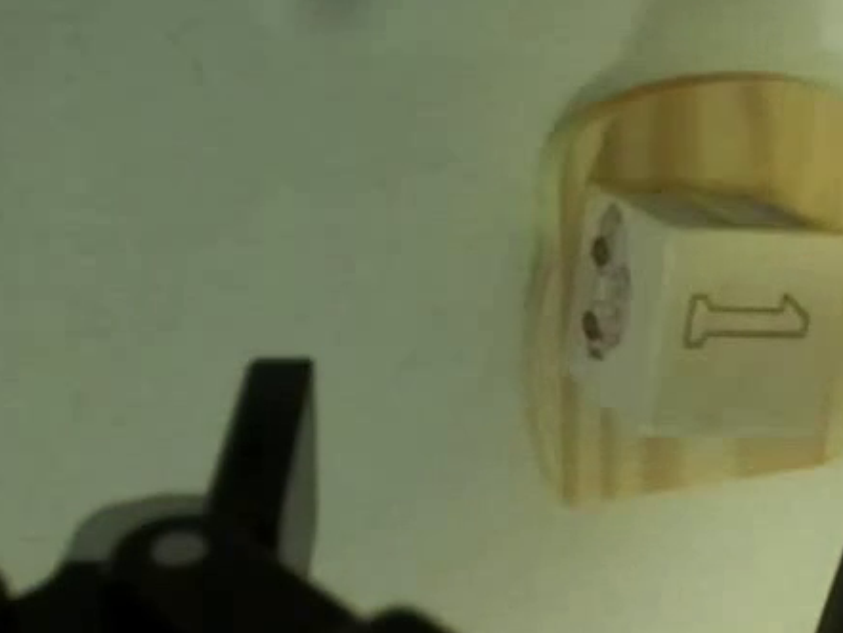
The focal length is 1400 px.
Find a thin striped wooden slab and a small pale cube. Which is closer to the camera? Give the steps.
Thin striped wooden slab: at (777, 138), depth ≈ 22.8 cm
Small pale cube: at (710, 291), depth ≈ 19.6 cm
Depths: 19.6 < 22.8
Answer: small pale cube
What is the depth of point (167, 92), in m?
0.205
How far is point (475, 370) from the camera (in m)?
0.234
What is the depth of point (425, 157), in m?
0.220
